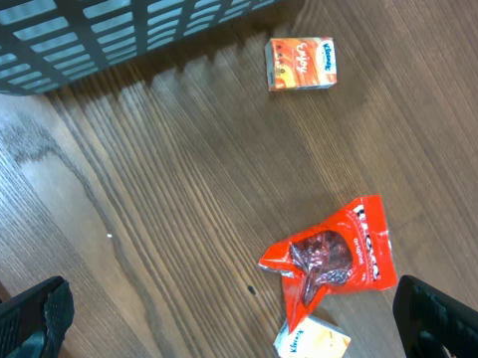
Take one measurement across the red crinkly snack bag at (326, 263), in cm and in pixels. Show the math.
True size ≈ 13.6 cm
Edges: (282, 284), (387, 236)
Size in the image = √((387 − 282)² + (284 − 236)²) = 115 px
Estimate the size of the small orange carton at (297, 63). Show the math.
True size ≈ 7.6 cm
Edges: (267, 64), (335, 62)
Size in the image = √((335 − 267)² + (64 − 62)²) = 68 px
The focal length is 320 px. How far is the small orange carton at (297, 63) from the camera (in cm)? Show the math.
Depth = focal length × true size ÷ size in the image = 320 × 7.6 ÷ 68 = 35.8 cm
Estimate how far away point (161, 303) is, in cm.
34.9
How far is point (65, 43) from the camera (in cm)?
20.0
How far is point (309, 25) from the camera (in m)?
0.378
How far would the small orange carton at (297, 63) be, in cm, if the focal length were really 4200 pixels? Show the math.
Depth = focal length × true size ÷ size in the image = 4200 × 7.6 ÷ 68 = 469.4 cm
